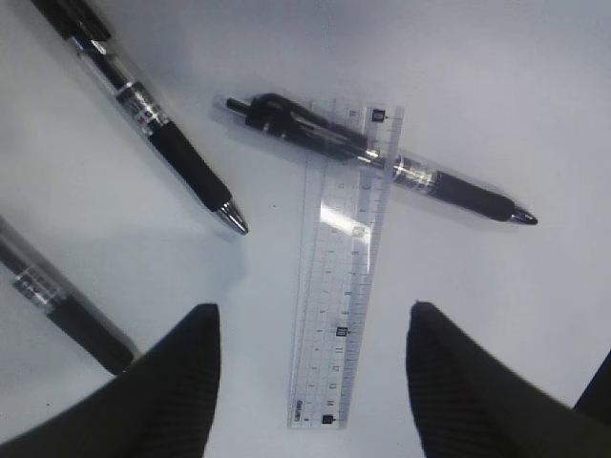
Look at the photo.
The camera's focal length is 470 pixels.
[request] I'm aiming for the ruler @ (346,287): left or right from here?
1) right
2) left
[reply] 1) right
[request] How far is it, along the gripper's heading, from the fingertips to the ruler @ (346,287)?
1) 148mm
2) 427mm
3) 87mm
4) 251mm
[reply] 3) 87mm
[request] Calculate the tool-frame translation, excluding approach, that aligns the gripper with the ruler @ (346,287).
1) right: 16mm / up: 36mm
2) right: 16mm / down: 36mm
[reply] 2) right: 16mm / down: 36mm
